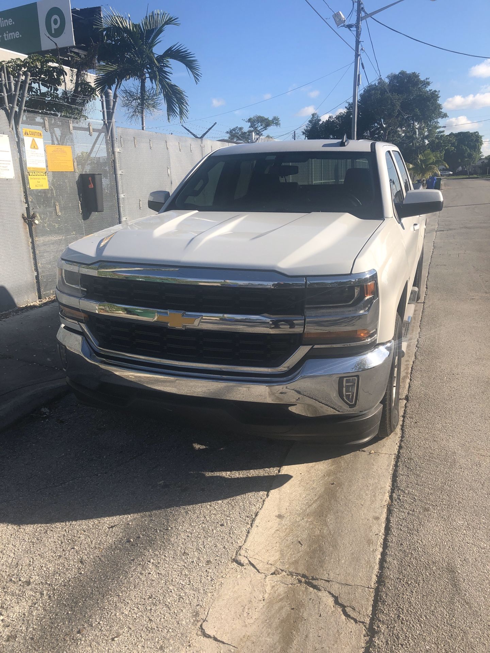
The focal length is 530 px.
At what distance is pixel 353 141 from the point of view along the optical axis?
4496 mm

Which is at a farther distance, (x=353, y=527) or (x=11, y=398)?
(x=11, y=398)

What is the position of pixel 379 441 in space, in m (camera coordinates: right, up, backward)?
(0.90, -0.77, -3.55)

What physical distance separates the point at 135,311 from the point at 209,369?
1.65 ft

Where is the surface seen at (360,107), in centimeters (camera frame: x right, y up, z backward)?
(1170, 2221, -5375)

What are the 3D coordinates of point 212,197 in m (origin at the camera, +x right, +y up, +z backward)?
(-0.27, 1.04, -4.30)

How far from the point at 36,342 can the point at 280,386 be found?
3.63 meters

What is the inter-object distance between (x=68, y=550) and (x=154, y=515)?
46cm

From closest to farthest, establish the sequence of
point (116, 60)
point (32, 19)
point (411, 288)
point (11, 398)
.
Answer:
1. point (11, 398)
2. point (411, 288)
3. point (116, 60)
4. point (32, 19)

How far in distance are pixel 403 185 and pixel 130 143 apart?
17.6ft

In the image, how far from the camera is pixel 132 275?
2771 millimetres

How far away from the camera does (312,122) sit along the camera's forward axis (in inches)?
2106

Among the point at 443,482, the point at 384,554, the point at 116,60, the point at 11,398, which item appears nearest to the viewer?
the point at 384,554

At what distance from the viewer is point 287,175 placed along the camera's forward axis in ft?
14.0

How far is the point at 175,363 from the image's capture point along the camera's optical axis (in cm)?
278

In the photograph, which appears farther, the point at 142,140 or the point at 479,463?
the point at 142,140

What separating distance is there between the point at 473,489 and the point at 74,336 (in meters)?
2.44

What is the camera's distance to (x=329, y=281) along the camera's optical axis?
251 cm

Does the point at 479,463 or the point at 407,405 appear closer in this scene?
the point at 479,463

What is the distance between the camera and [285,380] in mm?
2592

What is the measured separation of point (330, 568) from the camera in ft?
7.97

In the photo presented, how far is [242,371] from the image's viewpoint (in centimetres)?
267

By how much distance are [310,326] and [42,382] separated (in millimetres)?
2769
